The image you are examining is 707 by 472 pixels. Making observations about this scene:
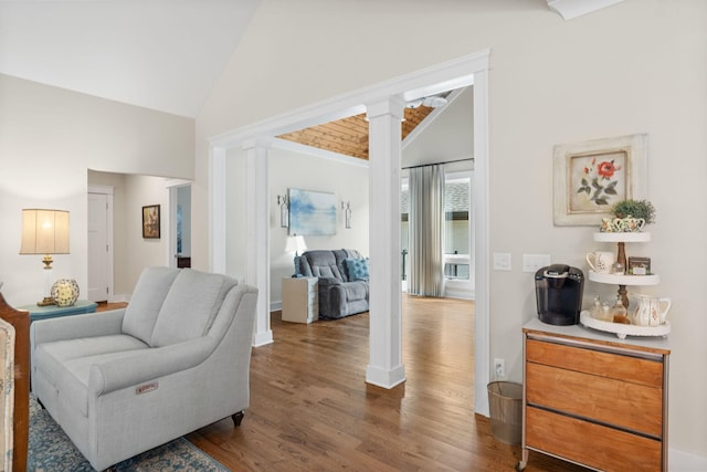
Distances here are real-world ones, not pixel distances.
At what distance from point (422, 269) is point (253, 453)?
5792mm

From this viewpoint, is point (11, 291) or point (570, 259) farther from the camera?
point (11, 291)

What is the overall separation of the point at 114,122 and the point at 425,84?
3.71m

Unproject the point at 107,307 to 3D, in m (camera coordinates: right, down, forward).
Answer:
(-4.11, 1.20, 6.49)

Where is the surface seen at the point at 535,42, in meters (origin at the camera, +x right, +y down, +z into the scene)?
(1.15, -1.22, 2.44)

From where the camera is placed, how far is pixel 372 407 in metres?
2.81

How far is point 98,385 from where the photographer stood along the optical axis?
1.85 meters

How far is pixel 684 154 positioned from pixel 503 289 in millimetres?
1199

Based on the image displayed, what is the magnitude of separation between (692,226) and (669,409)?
967mm

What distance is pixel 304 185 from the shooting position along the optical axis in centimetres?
680

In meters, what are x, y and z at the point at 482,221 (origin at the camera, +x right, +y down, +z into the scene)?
(0.89, -0.10, 2.67)

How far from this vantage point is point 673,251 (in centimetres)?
201

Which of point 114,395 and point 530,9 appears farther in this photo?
point 530,9

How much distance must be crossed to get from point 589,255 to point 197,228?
4540 mm

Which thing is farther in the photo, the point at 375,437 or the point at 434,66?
the point at 434,66

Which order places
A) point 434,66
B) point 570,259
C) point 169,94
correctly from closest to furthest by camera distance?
point 570,259
point 434,66
point 169,94

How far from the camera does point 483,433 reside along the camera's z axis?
8.01 ft

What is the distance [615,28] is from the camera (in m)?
2.17

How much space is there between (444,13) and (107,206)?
21.8ft

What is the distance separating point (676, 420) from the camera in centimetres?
202

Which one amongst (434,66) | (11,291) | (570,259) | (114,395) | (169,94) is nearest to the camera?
(114,395)

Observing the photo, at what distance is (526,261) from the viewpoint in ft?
8.13

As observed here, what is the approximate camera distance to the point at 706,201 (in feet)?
6.36
